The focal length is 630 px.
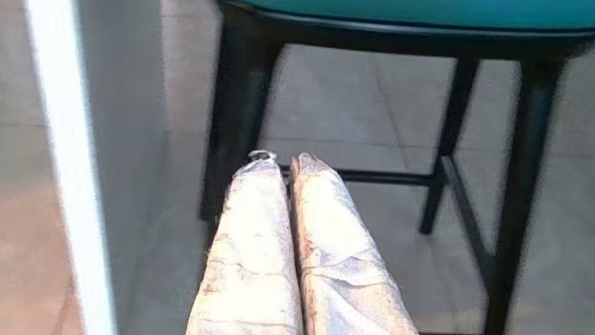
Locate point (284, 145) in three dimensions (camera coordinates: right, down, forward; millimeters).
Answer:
(-30, -44, 1329)

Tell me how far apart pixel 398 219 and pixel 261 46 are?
680mm

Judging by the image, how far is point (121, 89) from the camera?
77.0cm

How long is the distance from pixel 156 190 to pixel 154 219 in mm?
82

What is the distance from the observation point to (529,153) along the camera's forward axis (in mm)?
652

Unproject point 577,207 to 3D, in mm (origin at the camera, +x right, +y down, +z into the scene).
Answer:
(538, 81, 1263)

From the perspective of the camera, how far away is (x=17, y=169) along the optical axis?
1163 millimetres

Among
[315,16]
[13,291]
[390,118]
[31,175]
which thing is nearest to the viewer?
[315,16]

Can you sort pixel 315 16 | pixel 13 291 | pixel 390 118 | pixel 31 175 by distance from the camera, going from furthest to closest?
1. pixel 390 118
2. pixel 31 175
3. pixel 13 291
4. pixel 315 16

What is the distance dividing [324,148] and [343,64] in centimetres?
37.9

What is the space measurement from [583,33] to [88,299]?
0.610 m

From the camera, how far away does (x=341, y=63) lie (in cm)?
165.4

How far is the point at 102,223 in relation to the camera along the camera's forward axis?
69.0 centimetres

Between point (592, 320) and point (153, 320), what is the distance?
695 millimetres

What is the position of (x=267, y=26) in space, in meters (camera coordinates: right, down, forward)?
(-0.026, -0.114, 0.516)

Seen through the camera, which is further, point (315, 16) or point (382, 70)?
point (382, 70)

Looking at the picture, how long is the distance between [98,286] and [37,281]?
0.252 meters

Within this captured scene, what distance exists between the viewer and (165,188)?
115.9 centimetres

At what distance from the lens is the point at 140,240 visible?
100.2 centimetres

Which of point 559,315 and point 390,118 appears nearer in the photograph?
point 559,315

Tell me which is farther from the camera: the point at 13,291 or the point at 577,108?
the point at 577,108

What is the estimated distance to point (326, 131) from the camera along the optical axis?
1386 millimetres

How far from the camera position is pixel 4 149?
120.9 cm
